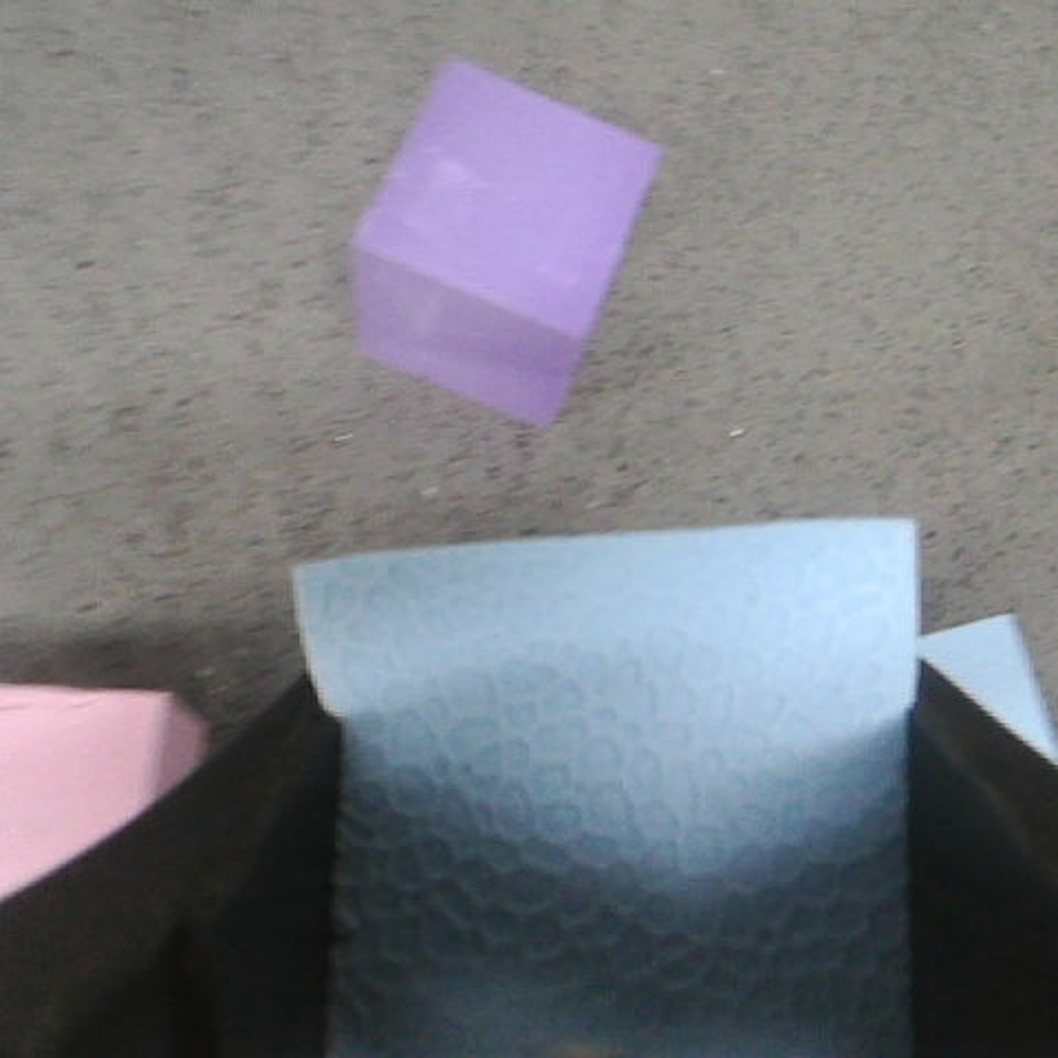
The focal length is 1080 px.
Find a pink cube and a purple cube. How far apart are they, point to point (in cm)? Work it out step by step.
Pink cube: at (27, 772), depth: about 20.2 cm
Purple cube: at (492, 232), depth: about 26.0 cm
Offset across the image: about 13.8 cm
Depth offset = 26.0 - 20.2 = 5.8 cm
Total distance = sqrt(offset across the image^2 + depth offset^2) = sqrt(13.8^2 + 5.8^2) = 15.0 cm
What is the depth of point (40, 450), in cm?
28.1
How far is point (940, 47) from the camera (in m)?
0.393
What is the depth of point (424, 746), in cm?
10.0
